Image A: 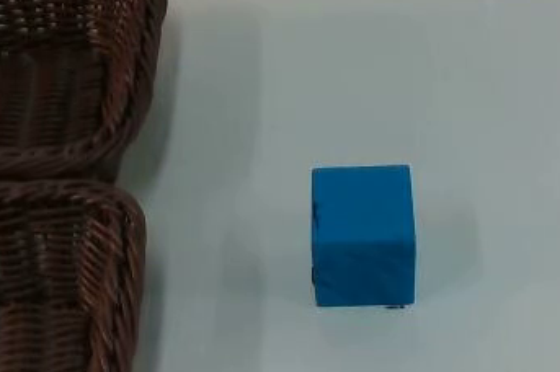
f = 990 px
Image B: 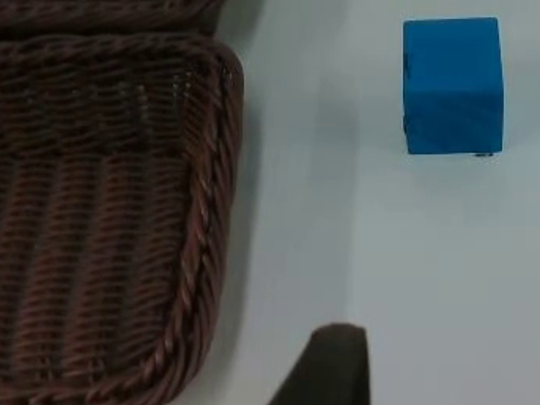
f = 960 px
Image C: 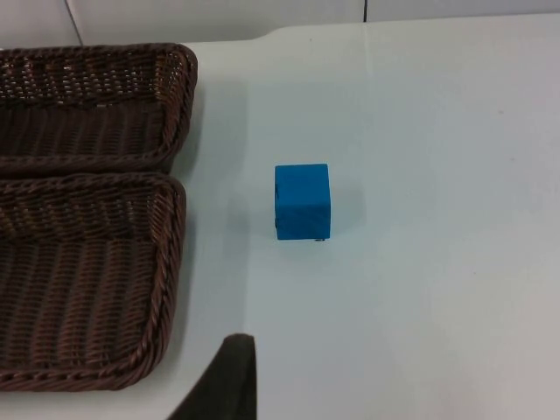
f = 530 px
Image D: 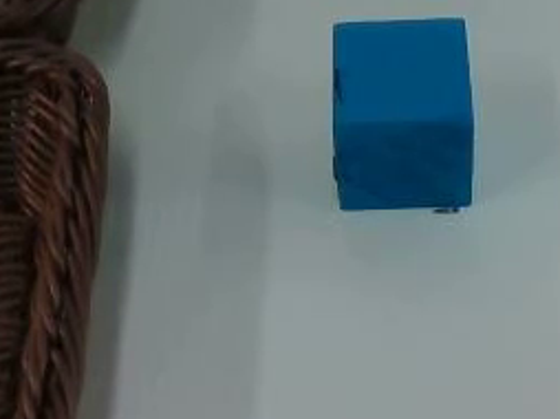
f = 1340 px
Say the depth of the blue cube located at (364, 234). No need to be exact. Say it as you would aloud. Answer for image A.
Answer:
Forty-five centimetres.
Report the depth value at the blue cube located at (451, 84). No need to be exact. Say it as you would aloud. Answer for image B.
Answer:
Forty-five centimetres.
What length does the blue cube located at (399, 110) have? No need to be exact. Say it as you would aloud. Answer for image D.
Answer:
Seven centimetres.
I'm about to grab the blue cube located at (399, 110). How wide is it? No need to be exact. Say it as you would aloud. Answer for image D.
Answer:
Five centimetres.
